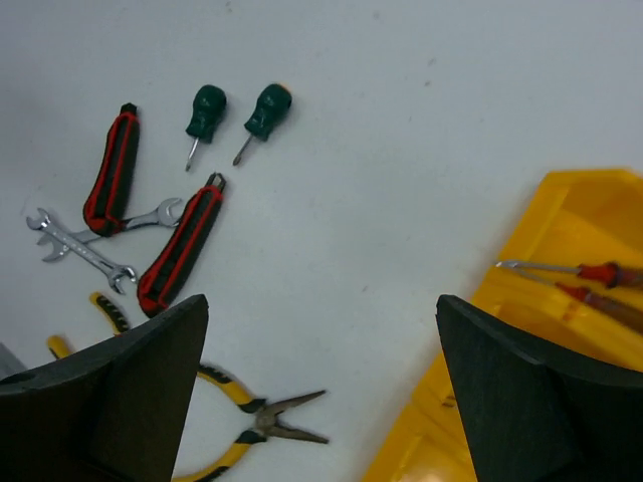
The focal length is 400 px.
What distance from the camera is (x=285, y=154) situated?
0.42 meters

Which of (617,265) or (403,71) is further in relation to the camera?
(403,71)

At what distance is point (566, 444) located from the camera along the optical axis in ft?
0.23

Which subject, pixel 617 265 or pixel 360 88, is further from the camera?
pixel 360 88

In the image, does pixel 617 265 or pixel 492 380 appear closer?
pixel 492 380

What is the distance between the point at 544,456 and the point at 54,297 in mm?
474

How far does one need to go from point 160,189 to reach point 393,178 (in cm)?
25.2

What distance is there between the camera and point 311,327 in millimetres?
375

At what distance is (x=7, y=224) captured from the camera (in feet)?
1.46

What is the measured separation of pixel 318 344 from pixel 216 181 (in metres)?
0.20

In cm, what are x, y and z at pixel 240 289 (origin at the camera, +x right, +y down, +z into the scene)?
(-8.5, 4.6, 39.3)

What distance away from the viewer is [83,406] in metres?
0.07

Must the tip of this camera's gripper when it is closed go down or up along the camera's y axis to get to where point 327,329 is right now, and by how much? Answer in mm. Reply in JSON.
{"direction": "down", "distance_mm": 58}

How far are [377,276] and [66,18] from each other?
0.52 meters

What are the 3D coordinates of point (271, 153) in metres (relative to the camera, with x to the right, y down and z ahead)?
(-0.059, -0.097, 0.425)

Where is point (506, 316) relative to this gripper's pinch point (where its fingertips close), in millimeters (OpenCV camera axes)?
(151, 37, 175)

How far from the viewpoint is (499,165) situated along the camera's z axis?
0.39 meters

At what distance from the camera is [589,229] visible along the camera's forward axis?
0.36 meters

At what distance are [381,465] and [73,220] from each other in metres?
0.40

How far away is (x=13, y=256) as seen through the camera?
0.43 metres

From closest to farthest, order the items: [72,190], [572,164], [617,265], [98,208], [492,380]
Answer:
[492,380] < [617,265] < [572,164] < [98,208] < [72,190]

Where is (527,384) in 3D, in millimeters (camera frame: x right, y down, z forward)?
(43, 30, 84)

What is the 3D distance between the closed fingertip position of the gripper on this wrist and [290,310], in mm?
239

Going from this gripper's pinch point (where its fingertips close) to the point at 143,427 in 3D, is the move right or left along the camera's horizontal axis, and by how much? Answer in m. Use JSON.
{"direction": "left", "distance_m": 0.043}

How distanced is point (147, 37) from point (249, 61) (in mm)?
142

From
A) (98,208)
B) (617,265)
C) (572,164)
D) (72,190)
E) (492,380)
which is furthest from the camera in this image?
(72,190)

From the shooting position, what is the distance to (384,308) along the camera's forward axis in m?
0.37
